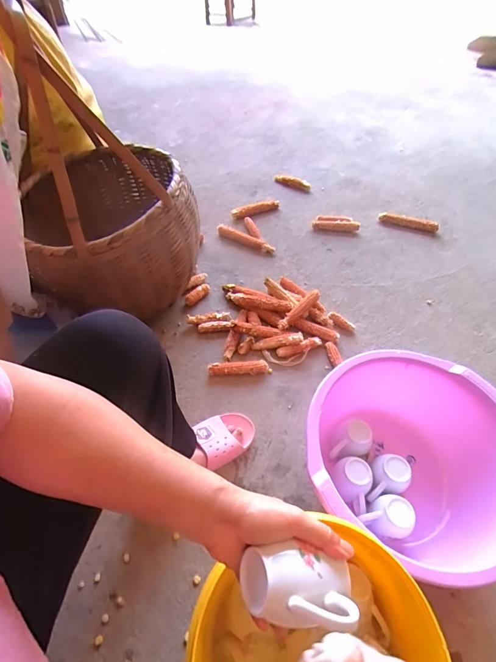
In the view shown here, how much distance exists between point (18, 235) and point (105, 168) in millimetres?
450

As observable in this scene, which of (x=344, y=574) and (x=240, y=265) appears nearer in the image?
(x=344, y=574)

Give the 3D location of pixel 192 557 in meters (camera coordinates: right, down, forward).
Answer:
(-0.097, 0.400, 0.599)

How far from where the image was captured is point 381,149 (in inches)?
59.71

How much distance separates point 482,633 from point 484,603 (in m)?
0.042

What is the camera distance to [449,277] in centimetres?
104.0

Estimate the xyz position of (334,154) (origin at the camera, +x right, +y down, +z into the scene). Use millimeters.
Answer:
(374, -765, 1470)

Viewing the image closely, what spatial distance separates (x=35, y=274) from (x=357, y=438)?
694mm

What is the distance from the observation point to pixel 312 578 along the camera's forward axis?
0.279m

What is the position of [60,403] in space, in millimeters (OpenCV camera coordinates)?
(-144, 56, 261)

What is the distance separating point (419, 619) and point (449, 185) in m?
1.457

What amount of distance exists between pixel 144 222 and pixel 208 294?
0.342 metres

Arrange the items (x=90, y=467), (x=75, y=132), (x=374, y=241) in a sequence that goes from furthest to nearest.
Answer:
(x=374, y=241)
(x=75, y=132)
(x=90, y=467)

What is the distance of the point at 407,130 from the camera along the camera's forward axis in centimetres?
160.3

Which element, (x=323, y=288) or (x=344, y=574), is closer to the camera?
(x=344, y=574)

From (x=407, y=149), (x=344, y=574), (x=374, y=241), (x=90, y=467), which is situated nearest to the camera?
(x=90, y=467)

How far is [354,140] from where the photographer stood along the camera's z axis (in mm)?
1545

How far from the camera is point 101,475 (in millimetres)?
264

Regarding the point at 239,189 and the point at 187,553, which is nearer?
the point at 187,553

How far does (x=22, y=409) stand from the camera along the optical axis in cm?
24.6

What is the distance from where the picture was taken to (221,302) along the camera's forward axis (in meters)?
0.959

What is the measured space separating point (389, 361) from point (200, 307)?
510 mm

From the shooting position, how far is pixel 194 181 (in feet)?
4.228
